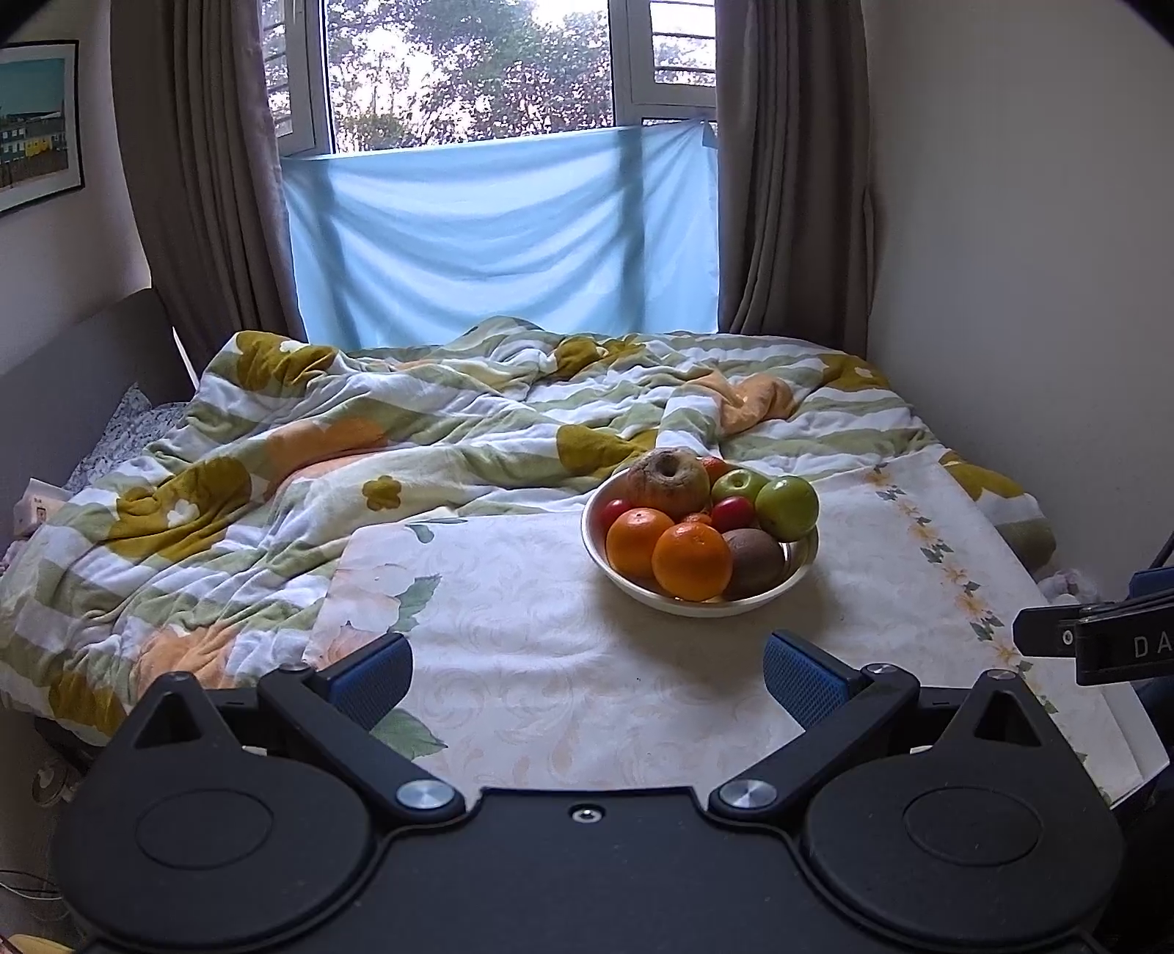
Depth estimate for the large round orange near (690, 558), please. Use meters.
0.373m
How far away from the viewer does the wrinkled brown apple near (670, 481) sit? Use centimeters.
45.4cm
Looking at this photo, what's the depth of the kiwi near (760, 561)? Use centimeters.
40.2cm
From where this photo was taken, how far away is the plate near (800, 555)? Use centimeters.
43.0cm
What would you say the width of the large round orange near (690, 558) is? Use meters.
0.058m
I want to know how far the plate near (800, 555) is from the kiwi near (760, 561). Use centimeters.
5.3cm
